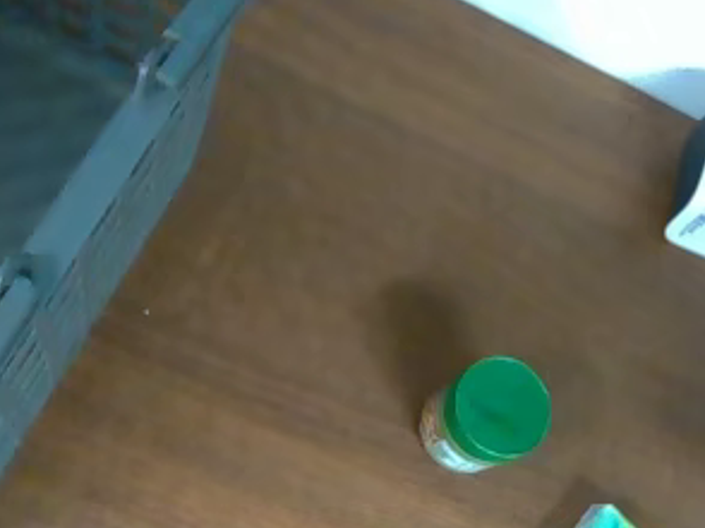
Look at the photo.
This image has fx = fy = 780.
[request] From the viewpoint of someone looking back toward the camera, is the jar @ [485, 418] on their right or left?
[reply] left
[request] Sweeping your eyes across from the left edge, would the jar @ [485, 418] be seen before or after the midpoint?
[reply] after
